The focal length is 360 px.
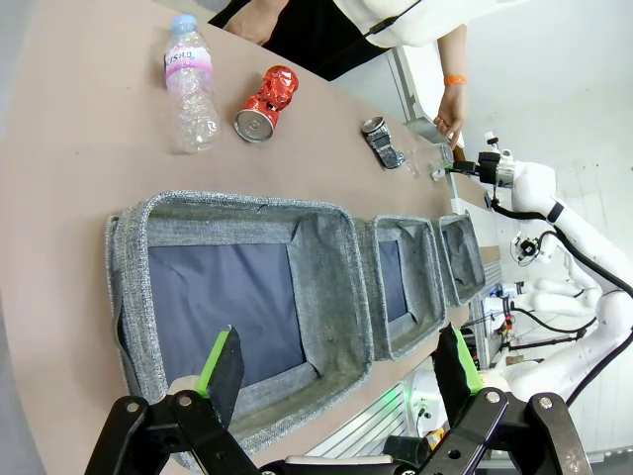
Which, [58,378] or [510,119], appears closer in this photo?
[58,378]

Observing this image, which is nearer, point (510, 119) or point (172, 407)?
point (172, 407)

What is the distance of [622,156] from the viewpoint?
2504 mm

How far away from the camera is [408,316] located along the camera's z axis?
0.726m

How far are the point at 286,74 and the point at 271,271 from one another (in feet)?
0.892

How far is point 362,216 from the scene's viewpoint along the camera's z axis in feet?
2.150

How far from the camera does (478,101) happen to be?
3.042 metres

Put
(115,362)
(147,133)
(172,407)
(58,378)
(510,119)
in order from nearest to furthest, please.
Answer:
(172,407) → (58,378) → (115,362) → (147,133) → (510,119)

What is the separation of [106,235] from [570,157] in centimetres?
380.0

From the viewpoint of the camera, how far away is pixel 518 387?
30.58 inches

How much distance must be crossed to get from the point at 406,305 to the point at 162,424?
0.685 meters

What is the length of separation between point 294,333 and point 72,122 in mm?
357

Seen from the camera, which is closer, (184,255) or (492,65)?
(184,255)

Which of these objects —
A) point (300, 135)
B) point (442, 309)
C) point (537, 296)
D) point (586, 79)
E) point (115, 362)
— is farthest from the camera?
point (586, 79)

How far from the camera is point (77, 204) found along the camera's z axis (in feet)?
0.875

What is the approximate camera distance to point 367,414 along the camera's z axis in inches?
31.95

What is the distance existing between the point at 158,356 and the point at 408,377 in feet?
2.991

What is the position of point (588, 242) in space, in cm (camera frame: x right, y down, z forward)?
(66.5, -0.2, 70.6)

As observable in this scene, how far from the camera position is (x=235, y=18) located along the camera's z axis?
2.010ft

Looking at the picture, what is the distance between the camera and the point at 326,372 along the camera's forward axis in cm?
46.4

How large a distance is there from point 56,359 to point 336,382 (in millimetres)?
322

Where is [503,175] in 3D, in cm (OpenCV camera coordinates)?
(52.1, -19.1, 90.5)

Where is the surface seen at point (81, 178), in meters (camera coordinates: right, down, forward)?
(-0.215, -0.059, 0.272)
